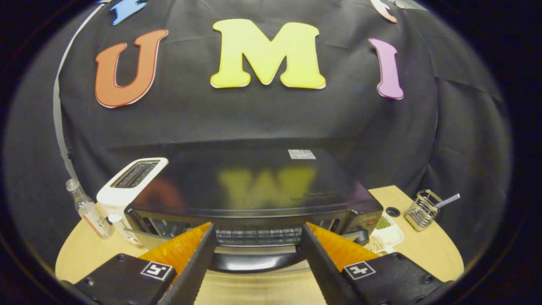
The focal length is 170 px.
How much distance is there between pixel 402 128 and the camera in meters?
0.583

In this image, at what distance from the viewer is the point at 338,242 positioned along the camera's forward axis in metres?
0.102

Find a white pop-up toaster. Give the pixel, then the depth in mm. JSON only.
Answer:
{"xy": [129, 188], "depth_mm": 241}

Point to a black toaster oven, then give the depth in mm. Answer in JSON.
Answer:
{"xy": [255, 185], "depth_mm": 218}

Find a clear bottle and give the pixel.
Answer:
(86, 209)

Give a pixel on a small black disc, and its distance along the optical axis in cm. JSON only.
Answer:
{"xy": [393, 211], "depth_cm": 40.2}

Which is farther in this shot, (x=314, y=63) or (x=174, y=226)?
(x=314, y=63)

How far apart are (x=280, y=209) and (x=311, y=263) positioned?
82 millimetres

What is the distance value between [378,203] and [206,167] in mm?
262

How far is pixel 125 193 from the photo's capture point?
0.220 metres

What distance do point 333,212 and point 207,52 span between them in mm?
541

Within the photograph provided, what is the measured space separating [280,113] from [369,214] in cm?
40.1

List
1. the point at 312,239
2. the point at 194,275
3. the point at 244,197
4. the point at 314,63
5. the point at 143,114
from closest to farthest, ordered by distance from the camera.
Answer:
the point at 194,275
the point at 312,239
the point at 244,197
the point at 143,114
the point at 314,63

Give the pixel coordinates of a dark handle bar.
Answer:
(255,261)

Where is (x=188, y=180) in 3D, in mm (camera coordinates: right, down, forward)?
(-118, 45, 224)

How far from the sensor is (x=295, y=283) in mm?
219

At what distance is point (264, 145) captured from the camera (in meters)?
0.514

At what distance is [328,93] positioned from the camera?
497 mm

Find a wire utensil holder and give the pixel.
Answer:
[424, 209]

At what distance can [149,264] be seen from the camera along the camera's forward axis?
0.054 m

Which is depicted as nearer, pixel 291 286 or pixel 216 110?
pixel 291 286

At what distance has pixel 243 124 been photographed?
48.7cm

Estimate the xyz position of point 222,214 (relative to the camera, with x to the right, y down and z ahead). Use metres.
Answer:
(-0.050, 0.074, 0.161)
